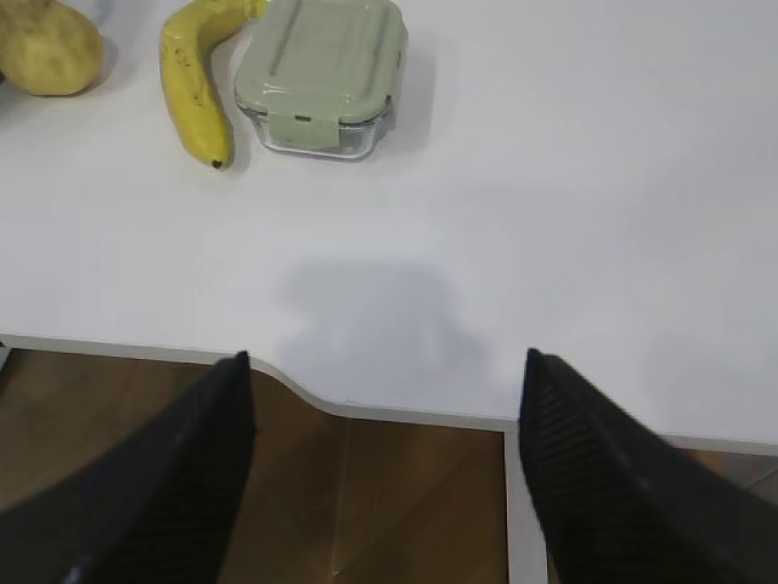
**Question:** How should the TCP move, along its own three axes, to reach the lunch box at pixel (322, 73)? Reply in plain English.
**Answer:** About 0.036 m to the left, 0.027 m up and 0.323 m forward.

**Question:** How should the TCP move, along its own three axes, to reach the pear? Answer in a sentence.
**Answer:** The fingertips need to go 0.231 m to the left, 0.042 m up and 0.358 m forward.

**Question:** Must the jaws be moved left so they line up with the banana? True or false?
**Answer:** true

